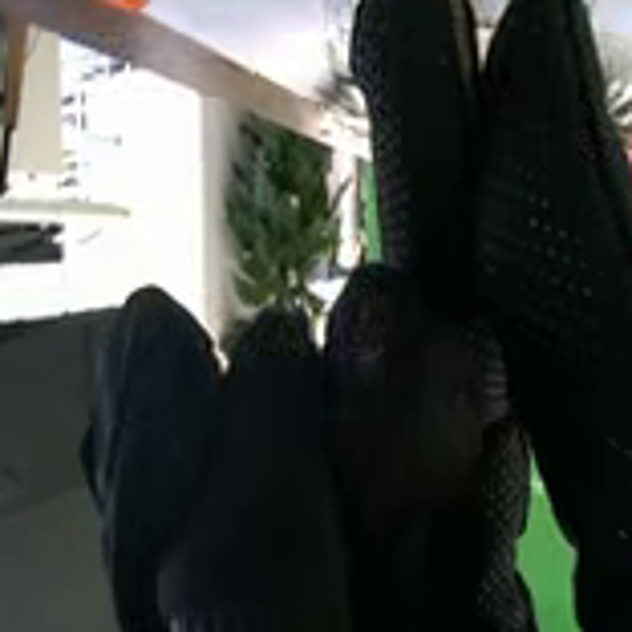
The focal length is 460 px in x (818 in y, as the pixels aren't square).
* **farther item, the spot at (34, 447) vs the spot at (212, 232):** The spot at (212, 232).
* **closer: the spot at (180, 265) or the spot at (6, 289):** The spot at (6, 289).
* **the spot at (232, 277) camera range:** 2.7 m.
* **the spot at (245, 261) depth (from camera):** 2.7 m.
